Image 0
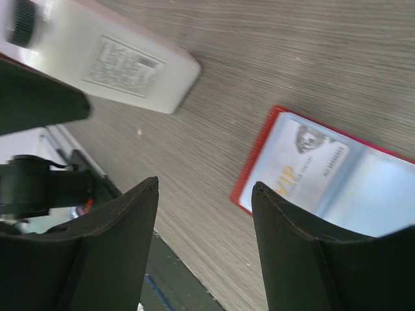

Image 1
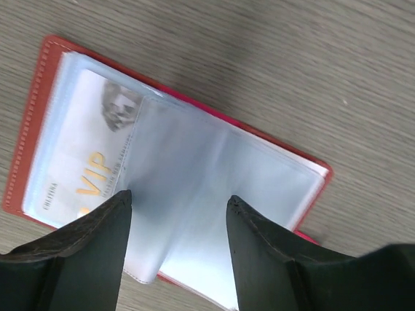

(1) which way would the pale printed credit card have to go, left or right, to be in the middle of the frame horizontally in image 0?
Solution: left
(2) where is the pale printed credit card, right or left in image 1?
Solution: left
